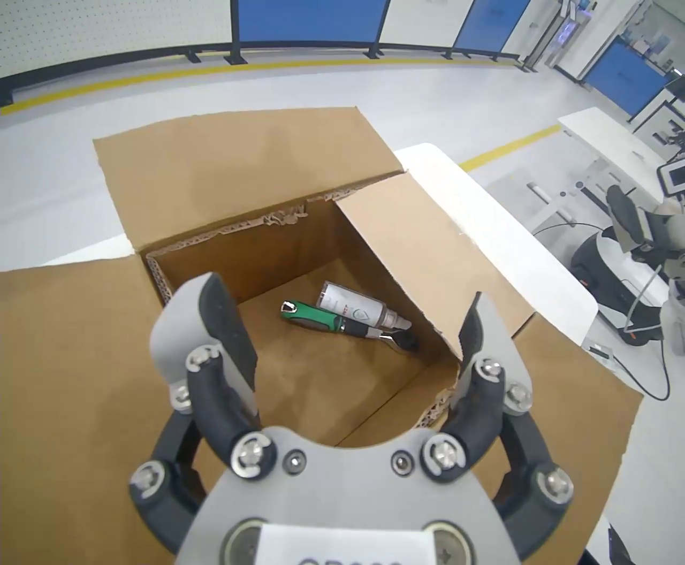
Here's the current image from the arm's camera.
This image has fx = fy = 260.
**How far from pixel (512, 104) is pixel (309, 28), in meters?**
2.457 meters

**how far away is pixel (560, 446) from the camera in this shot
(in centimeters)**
18.1 centimeters

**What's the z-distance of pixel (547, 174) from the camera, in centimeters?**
224.0 centimeters

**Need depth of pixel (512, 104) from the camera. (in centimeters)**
289.2 centimeters

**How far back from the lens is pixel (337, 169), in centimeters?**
29.3 centimeters

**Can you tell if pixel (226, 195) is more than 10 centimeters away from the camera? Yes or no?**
yes

